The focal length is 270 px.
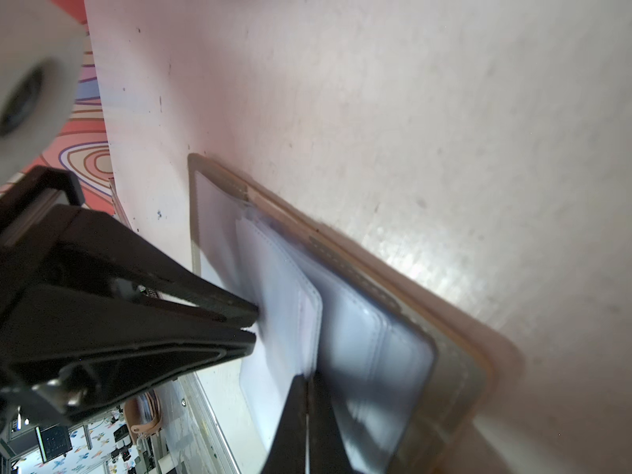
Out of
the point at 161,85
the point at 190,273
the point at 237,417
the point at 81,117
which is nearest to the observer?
the point at 190,273

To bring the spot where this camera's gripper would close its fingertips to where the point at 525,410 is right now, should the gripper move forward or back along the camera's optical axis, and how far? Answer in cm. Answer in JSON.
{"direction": "back", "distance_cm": 3.8}

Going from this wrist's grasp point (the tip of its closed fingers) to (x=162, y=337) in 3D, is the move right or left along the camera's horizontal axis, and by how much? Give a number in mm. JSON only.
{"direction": "left", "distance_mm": 51}

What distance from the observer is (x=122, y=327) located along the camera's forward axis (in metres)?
0.09

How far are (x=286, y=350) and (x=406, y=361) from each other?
5.5cm

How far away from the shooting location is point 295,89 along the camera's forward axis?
0.266 feet

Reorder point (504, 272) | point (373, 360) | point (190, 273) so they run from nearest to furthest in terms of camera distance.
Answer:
point (504, 272)
point (373, 360)
point (190, 273)

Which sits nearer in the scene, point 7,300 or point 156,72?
point 7,300

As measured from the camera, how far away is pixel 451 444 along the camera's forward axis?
0.224 ft

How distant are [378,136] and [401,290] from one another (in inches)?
1.47

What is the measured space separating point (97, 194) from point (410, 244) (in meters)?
0.68

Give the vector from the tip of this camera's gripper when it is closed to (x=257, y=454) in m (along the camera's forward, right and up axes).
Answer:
(0.088, -0.036, -0.091)

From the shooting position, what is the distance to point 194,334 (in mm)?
101

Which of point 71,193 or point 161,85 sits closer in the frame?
point 71,193

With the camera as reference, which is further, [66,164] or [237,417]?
[66,164]

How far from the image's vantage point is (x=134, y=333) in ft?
0.29

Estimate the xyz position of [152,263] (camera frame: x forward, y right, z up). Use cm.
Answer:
(10.5, -6.6, -1.0)

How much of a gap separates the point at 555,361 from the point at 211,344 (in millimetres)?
106

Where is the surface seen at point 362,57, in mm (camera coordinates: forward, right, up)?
(63, 11, 40)

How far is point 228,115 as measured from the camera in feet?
0.38

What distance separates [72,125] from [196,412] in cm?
50.0

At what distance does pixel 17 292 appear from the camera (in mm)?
76

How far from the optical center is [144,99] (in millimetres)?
213

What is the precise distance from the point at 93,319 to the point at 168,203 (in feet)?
0.51

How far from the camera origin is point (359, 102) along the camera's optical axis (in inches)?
2.60

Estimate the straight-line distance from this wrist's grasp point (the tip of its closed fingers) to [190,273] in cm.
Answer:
6.4

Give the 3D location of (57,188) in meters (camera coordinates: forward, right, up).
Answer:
(0.112, -0.113, 0.020)
